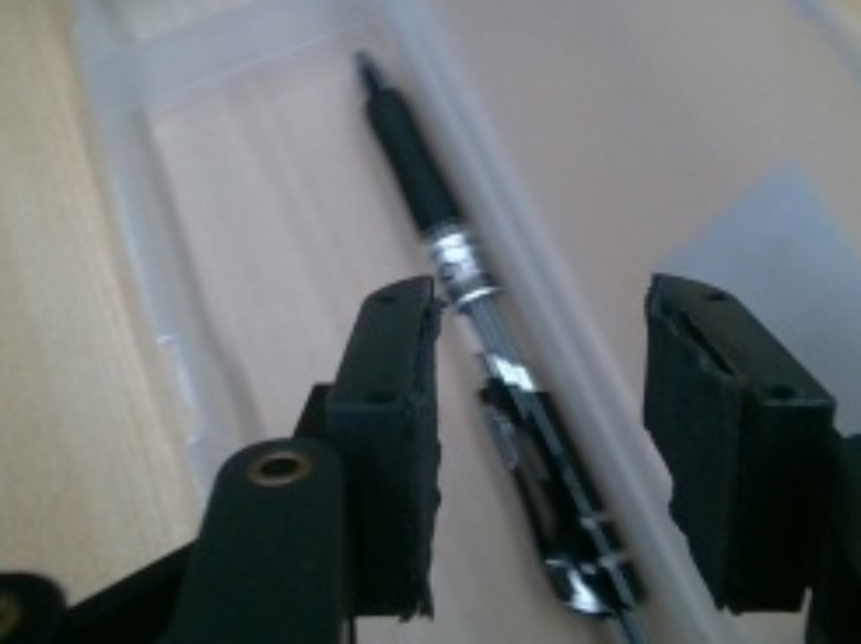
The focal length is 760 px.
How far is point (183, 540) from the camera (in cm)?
15.3
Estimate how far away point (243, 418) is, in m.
0.162
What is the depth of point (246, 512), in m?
0.064
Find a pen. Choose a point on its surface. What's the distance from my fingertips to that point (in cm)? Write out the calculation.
Where the fingertips would meet: pixel (538, 341), depth ~ 11.2 cm
Pen: pixel (579, 547), depth ~ 14.7 cm
Ahead = object depth - fingertip depth = 14.7 - 11.2 = 3.5 cm
Right of the fingertips ~ 1.1 cm
Down from the fingertips ~ 4.3 cm
Straight-line distance = sqrt(ahead**2 + right**2 + down**2) = sqrt(3.5**2 + 1.1**2 + 4.3**2) = 5.7 cm
